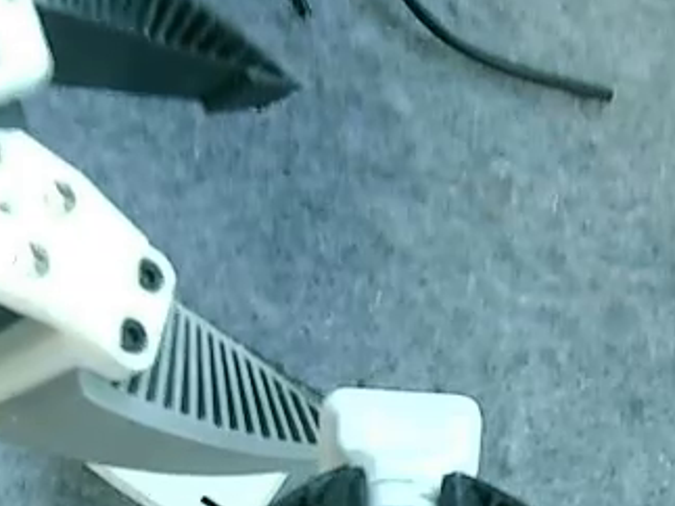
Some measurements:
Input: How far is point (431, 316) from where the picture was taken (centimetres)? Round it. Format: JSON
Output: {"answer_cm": 26}
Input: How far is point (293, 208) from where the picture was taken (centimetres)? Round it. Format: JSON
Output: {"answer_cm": 27}
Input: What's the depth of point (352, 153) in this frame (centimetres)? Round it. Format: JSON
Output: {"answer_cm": 28}
